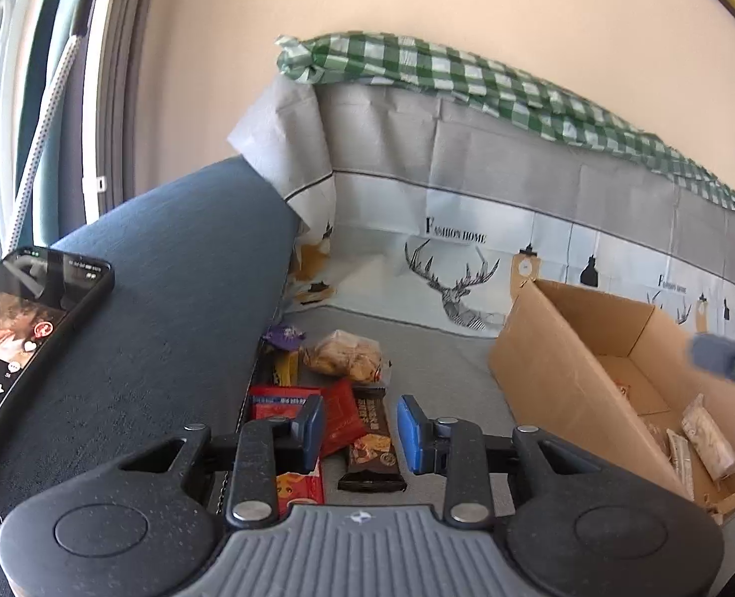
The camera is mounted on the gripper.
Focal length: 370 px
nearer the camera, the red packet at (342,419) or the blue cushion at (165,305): The blue cushion.
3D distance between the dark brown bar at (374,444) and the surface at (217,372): 16.2 cm.
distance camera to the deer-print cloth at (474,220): 66.2 cm.
